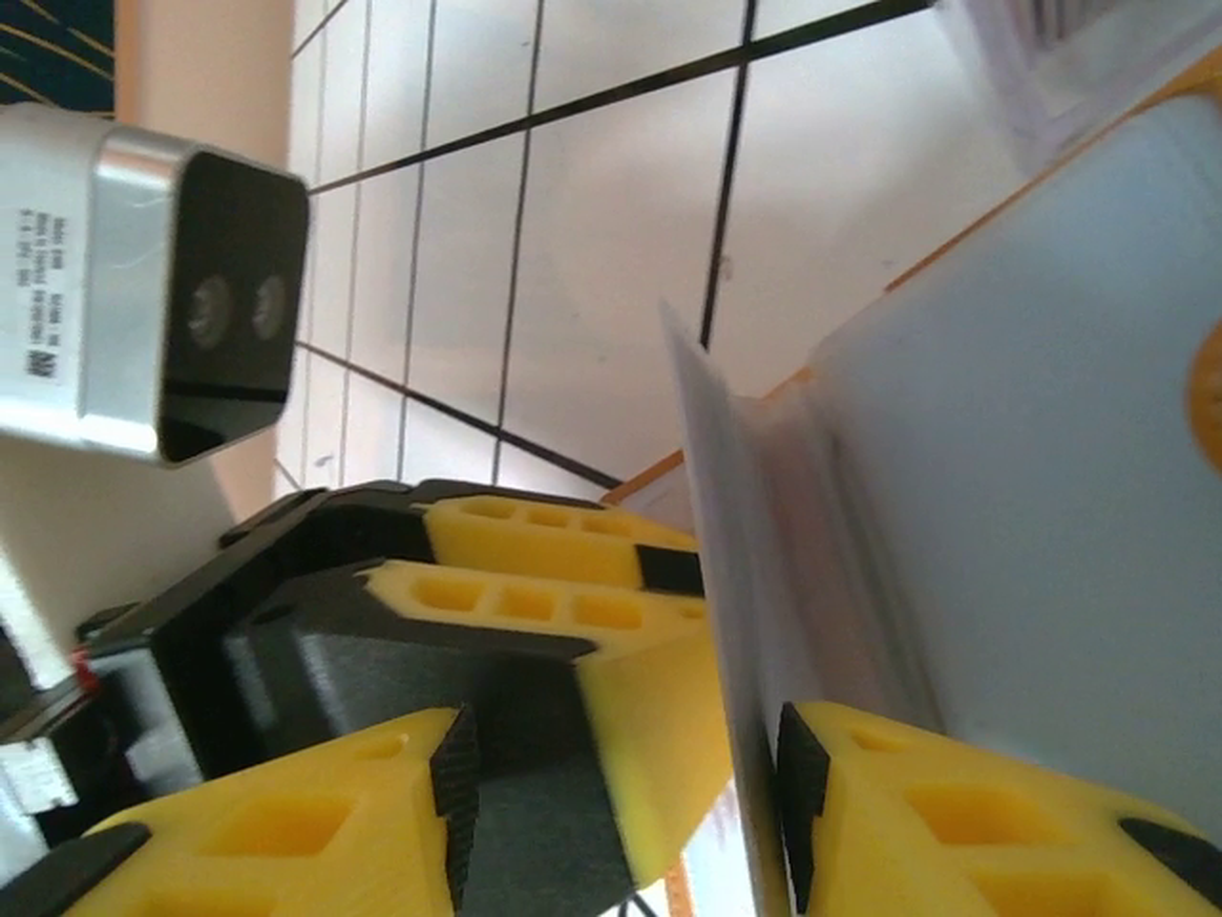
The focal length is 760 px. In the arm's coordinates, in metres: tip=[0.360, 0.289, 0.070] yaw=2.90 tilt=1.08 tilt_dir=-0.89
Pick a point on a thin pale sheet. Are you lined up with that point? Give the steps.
Thin pale sheet: pixel (726, 650)
Where the gripper would land if it went straight down: (633, 743)
Offset right in the image ≈ 0.009 m
Offset up in the image ≈ 0.011 m
Image right, in the arm's axes = (cos(yaw), sin(yaw)) = (cos(2.90), sin(2.90)) = (-0.971, 0.239)
Image up, in the arm's axes = (-sin(yaw), cos(yaw)) = (-0.239, -0.971)
Move = offset right × image right + offset up × image up = 0.009 × (-0.971, 0.239) + 0.011 × (-0.239, -0.971) = (-0.011, -0.009) m
New position = tip + move = (0.360, 0.289) + (-0.011, -0.009) = (0.349, 0.280) m
Distance to move = √((-0.011)² + (-0.009)²) = 0.014 m
Lined up (within 0.02 m)? 0.014 < 0.02, so yes
